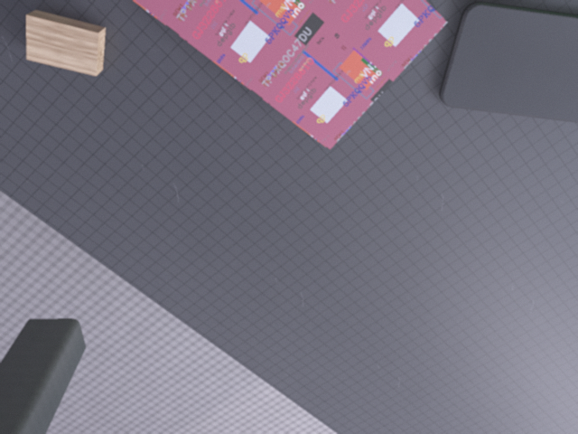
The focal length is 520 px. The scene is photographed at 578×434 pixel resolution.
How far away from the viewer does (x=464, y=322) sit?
0.538 m

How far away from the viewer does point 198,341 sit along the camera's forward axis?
67.74 inches

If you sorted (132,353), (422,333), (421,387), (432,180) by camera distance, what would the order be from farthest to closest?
(132,353) > (421,387) > (422,333) > (432,180)

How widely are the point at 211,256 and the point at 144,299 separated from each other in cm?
121.5

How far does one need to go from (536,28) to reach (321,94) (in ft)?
0.533

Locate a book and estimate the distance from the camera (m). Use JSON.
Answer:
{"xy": [307, 51], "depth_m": 0.355}

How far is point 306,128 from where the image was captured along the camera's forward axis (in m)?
0.386

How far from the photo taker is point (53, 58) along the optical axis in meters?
0.373

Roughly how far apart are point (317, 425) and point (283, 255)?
1660 mm

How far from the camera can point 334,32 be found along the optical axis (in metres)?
0.349

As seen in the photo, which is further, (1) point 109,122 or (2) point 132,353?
(2) point 132,353

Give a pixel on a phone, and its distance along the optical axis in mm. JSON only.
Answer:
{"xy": [514, 62], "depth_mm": 386}

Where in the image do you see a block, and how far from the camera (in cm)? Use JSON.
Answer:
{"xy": [64, 42], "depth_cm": 36.7}

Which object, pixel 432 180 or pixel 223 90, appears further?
pixel 432 180

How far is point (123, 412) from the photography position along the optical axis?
191.2 cm

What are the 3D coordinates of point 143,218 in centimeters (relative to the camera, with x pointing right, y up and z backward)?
(-13.1, -0.1, -46.6)

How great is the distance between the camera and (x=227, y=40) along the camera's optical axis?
351 mm

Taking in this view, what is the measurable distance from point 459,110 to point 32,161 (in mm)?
354

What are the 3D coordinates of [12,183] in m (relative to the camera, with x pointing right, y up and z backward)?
(-0.238, 0.029, -0.445)

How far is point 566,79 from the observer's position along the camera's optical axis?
393mm
